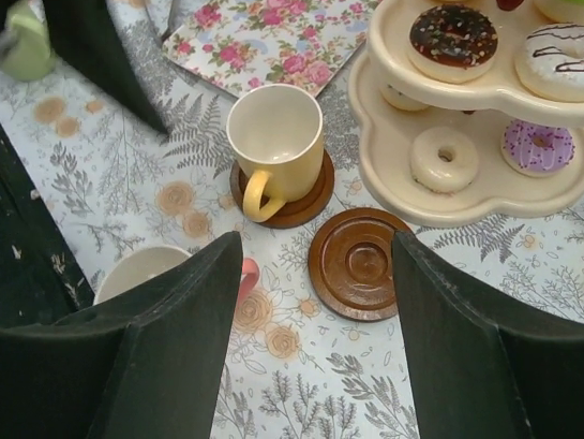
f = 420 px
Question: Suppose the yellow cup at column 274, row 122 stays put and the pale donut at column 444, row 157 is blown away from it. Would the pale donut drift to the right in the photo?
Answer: yes

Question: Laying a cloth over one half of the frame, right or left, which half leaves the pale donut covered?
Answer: right

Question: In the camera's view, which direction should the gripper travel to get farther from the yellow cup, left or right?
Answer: right

